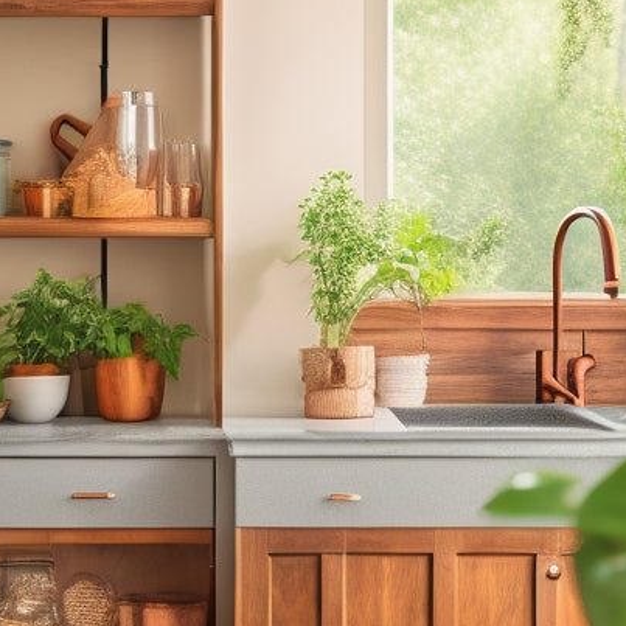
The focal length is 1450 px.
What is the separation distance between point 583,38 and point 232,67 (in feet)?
2.91

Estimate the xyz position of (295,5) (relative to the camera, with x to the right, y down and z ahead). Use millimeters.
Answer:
(-44, -795, 3739)

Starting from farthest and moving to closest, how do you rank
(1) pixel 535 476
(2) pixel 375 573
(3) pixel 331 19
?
1. (3) pixel 331 19
2. (2) pixel 375 573
3. (1) pixel 535 476

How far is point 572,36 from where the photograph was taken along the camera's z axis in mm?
3522

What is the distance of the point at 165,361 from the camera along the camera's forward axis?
3.49 m

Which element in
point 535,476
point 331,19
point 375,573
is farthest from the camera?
point 331,19

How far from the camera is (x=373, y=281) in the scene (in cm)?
360

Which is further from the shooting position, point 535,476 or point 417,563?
point 417,563

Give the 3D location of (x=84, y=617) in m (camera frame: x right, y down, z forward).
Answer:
(-0.52, 0.69, 3.27)

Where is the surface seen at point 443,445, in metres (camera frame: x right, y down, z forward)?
(0.28, 0.29, 3.17)

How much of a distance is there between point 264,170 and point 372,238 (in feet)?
1.32

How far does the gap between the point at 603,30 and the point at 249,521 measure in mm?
1454

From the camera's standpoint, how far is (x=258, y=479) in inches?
124

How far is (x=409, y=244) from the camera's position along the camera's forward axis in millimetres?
3653

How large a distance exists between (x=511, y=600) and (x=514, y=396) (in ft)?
2.48

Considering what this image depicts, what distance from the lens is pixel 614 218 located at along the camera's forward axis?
12.9ft

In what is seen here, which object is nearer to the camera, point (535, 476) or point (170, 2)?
point (535, 476)

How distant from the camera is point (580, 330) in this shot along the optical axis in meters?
3.86

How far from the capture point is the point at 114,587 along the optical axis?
10.7 feet

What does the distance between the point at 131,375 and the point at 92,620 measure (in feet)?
1.93

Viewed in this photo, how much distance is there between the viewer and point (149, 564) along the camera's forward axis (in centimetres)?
327

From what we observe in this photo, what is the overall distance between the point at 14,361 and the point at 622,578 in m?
3.17

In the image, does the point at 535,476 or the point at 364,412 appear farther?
the point at 364,412
